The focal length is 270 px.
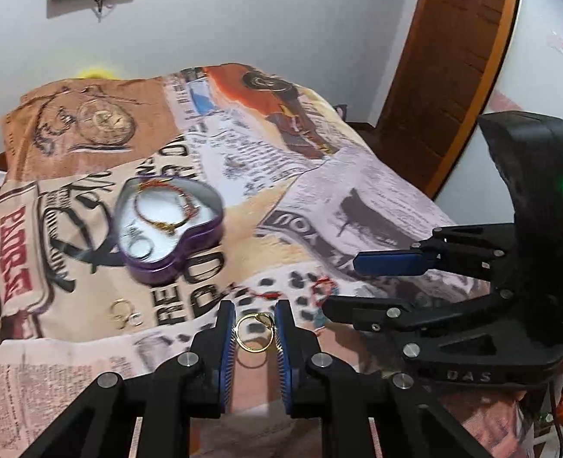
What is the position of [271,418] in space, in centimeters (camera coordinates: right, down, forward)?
(-0.3, 9.6, 11.1)

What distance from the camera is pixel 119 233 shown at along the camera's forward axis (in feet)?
0.635

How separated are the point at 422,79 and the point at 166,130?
1931 millimetres

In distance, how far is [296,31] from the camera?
1261 mm

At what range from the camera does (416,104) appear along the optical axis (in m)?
1.697

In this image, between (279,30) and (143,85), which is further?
(279,30)

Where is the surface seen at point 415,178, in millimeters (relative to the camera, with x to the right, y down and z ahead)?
(1059, -403, 1881)

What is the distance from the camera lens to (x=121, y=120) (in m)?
0.432

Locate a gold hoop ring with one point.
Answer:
[254, 331]

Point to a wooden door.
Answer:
(455, 58)

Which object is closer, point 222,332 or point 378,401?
point 378,401

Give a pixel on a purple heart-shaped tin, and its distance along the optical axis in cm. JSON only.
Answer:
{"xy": [169, 227], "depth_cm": 20.9}

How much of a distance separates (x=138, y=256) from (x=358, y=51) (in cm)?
201.4

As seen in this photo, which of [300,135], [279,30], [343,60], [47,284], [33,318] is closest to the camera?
[33,318]

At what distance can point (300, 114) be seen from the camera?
0.593 metres

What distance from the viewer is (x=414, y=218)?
32.0 centimetres

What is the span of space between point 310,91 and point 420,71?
5.067 ft

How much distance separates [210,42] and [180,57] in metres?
0.172

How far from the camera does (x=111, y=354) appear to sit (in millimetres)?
144

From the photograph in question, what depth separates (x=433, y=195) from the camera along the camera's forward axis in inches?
47.32
